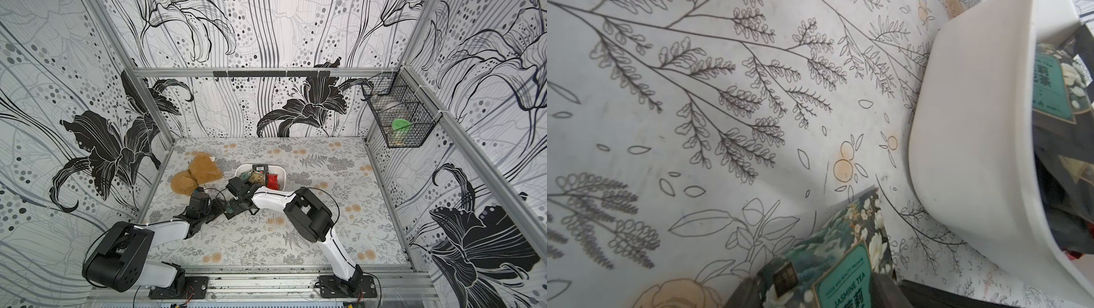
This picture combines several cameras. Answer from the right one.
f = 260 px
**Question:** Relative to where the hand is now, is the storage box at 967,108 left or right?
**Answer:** Right.

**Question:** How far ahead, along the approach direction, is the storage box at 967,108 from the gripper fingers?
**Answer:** It's 2.2 inches.

